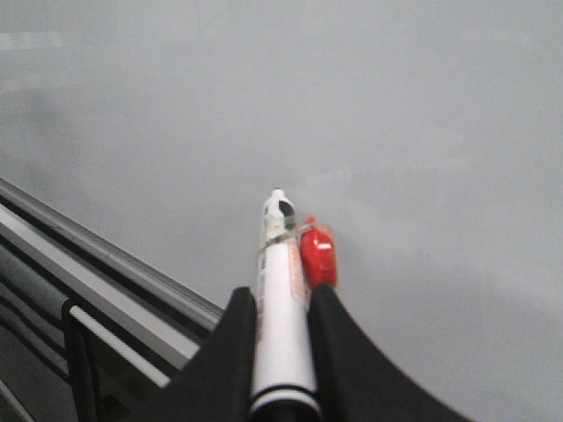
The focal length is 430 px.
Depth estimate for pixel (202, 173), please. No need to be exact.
26 cm.
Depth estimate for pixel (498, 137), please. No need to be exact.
16 cm.
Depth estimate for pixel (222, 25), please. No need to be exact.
22 cm.
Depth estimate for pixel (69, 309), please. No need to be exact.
44 cm.
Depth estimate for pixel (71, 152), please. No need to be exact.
34 cm.
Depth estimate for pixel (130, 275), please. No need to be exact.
33 cm.
